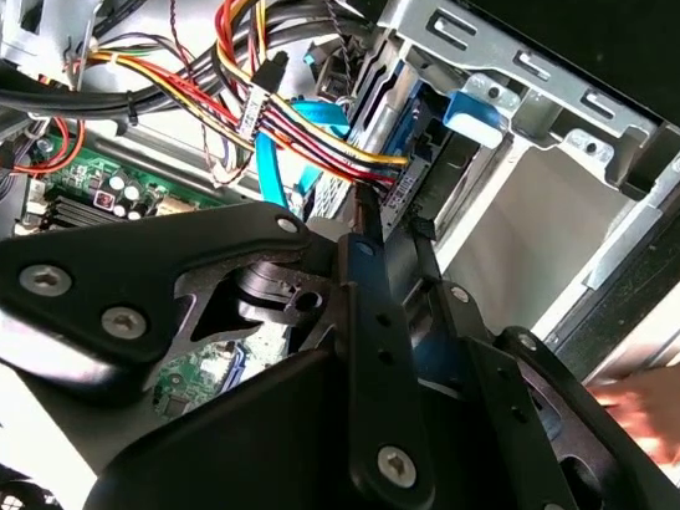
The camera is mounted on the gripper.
Input: Depth to the surface at (523,167), please. (Unit: inches) Return JSON.
Output: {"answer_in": 10.4}
Input: What's the 3D distance the surface at (4,375) to the surface at (535,301)? (Unit: inches) Return JSON.
Output: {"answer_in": 7.8}
Input: I'd like to know the distance between the surface at (204,427) and the surface at (39,254). (Unit: inches) Return JSON.
Output: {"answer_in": 1.4}
